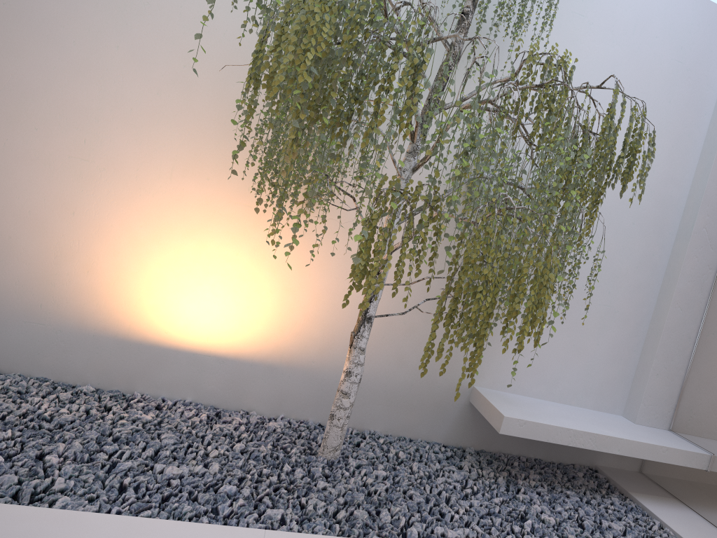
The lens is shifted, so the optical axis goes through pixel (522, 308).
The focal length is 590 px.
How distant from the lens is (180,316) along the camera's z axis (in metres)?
3.26

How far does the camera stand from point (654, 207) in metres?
4.17

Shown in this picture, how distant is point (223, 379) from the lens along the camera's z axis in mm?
3378

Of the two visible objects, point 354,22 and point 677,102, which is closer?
point 354,22

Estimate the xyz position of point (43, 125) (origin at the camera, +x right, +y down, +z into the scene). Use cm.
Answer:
(-243, -92, 296)

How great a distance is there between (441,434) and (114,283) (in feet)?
6.72

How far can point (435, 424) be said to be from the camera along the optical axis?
12.6 ft

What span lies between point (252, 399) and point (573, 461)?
2166 millimetres

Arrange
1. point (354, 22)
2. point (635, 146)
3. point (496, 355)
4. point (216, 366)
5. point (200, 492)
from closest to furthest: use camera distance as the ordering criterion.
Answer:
1. point (354, 22)
2. point (200, 492)
3. point (635, 146)
4. point (216, 366)
5. point (496, 355)

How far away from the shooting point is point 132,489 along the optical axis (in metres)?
2.22

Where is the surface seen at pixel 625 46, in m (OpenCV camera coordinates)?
(0.64, -1.75, 3.94)

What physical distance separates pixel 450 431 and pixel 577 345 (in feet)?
3.39

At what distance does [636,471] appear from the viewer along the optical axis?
4.40 m

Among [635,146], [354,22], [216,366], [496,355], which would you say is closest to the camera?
[354,22]

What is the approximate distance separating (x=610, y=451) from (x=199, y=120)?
298 centimetres

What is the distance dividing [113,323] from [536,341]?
7.70 ft

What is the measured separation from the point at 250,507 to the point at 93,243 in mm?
1800

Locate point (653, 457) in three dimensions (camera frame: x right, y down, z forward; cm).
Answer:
(81, 91, 361)

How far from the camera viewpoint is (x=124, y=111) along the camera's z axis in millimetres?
3061

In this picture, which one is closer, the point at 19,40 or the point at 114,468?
the point at 114,468

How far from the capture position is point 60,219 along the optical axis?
303 centimetres

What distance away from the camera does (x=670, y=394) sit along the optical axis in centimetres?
419

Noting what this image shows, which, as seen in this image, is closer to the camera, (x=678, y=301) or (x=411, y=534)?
(x=411, y=534)
